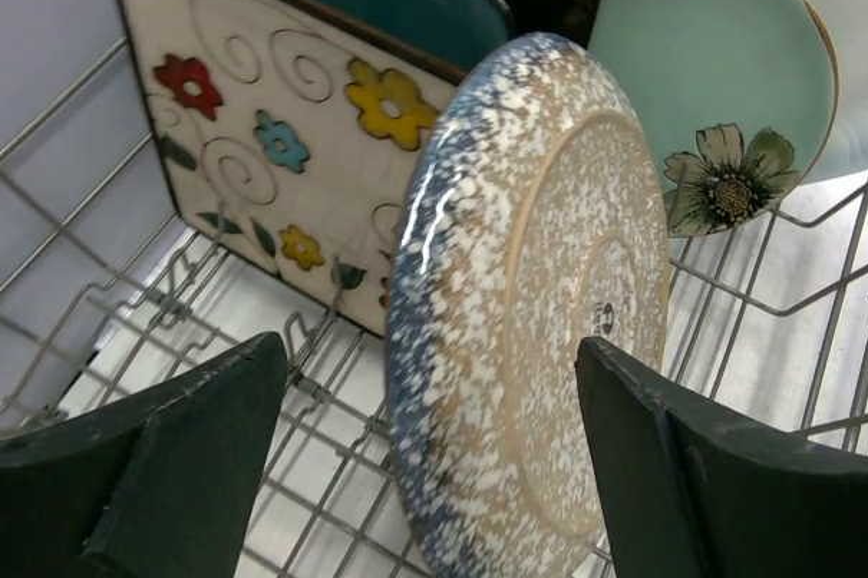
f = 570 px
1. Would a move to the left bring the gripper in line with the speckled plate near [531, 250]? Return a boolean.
False
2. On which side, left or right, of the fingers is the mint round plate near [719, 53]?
Right
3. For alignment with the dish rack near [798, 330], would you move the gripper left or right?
Right
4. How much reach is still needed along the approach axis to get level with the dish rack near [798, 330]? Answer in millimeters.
178 mm
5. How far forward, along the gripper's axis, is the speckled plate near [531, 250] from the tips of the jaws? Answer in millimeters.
62 mm
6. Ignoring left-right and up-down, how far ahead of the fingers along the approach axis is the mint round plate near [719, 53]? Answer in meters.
0.246 m
